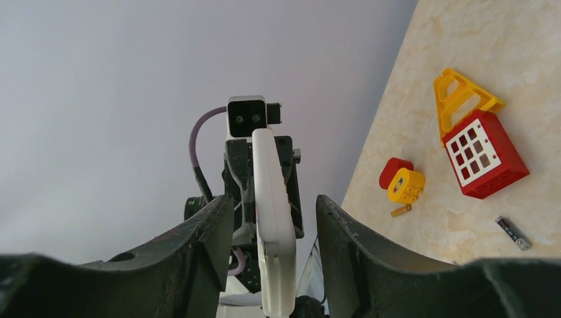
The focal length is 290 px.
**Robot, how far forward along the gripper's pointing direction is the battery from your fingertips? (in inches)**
2.1

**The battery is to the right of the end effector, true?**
yes

